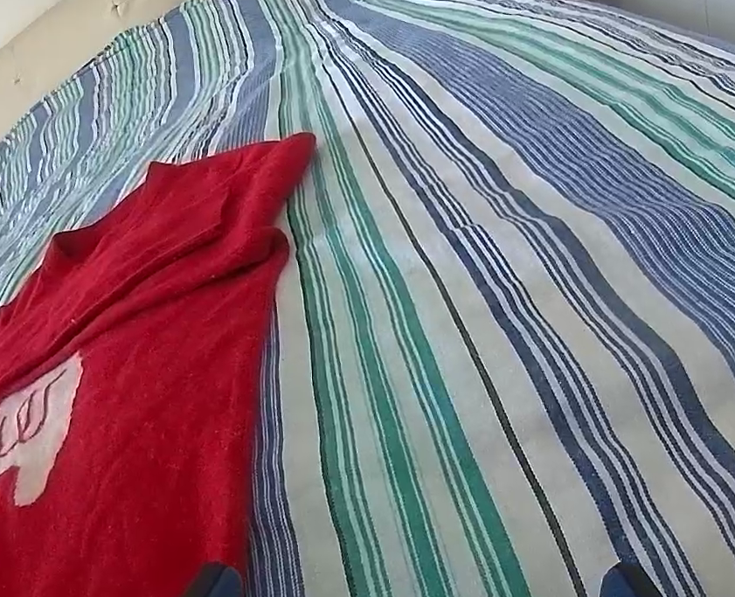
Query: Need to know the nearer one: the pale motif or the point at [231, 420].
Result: The point at [231, 420]
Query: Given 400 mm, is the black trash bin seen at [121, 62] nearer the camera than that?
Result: Not in this picture
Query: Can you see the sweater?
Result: Yes
